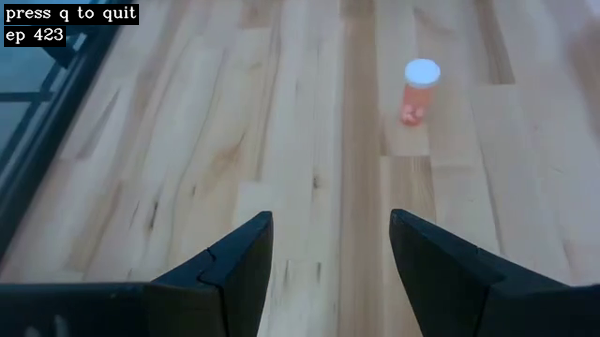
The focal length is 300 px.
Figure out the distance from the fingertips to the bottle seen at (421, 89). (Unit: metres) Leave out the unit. 0.179
